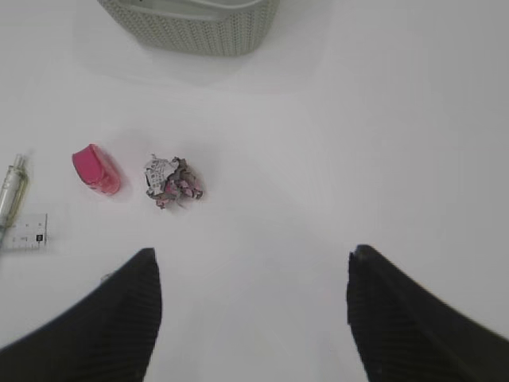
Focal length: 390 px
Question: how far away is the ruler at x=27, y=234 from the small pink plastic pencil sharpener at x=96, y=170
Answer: roughly 3.1 inches

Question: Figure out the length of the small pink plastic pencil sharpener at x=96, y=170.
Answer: roughly 1.6 inches

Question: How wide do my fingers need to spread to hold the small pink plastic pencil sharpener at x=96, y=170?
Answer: roughly 1.0 inches

